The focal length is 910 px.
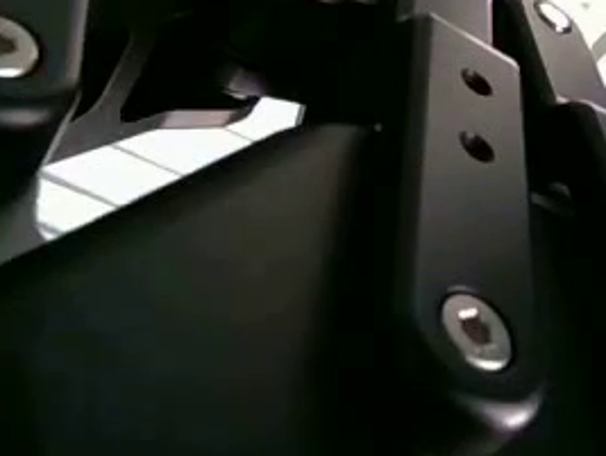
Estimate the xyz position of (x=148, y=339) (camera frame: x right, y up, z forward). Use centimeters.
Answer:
(-1.1, -0.8, 6.9)

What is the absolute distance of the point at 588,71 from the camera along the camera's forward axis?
125 mm

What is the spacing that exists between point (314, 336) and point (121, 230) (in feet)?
0.06

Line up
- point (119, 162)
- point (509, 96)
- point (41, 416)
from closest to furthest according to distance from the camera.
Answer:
1. point (41, 416)
2. point (509, 96)
3. point (119, 162)

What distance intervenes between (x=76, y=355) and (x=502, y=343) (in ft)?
0.11

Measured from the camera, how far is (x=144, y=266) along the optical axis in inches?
2.87

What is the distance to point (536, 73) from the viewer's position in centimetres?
11.9

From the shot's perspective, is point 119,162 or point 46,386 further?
point 119,162

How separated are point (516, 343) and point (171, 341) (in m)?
0.03

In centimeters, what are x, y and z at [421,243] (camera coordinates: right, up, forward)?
(1.0, -0.1, 7.8)

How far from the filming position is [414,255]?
77 mm

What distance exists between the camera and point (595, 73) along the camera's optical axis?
126mm

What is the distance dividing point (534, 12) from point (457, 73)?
0.04 m

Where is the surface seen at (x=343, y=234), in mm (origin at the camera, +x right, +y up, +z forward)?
(4, -1, 85)

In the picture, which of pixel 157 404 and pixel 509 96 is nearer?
pixel 157 404

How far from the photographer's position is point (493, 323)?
0.08m

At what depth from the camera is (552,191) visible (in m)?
0.11

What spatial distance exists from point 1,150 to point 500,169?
0.05 m

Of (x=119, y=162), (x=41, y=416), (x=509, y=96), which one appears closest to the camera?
(x=41, y=416)

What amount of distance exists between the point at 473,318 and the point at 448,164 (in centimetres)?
1.8

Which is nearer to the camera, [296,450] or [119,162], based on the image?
[296,450]

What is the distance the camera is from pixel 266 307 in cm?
7.5

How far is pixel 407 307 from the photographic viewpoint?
0.07m
